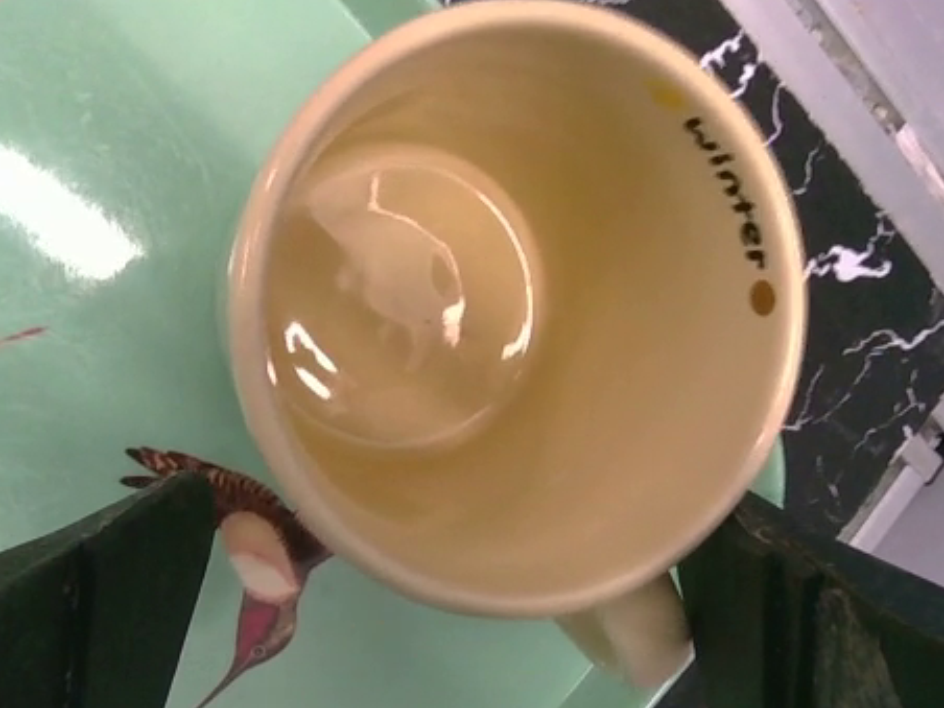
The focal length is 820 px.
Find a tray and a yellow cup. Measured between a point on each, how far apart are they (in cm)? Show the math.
Tray: at (40, 155), depth ≈ 16.7 cm
Yellow cup: at (514, 308), depth ≈ 19.8 cm
Difference across the image ≈ 10.2 cm
Depth difference = 19.8 - 16.7 = 3.1 cm
Total distance = √(difference across the image² + depth difference²) = √(10.2² + 3.1²) = 10.7 cm
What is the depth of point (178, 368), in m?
0.181
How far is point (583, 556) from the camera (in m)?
0.120
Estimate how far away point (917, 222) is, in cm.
25.4
